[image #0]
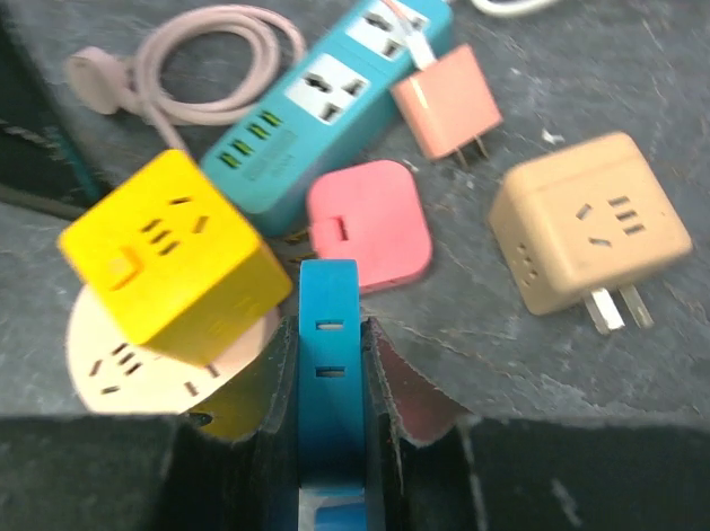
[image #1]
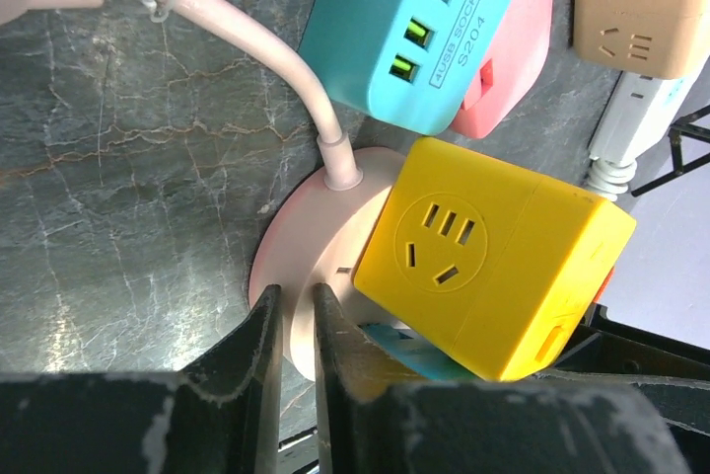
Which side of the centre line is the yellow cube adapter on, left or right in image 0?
left
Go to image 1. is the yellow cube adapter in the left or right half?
right
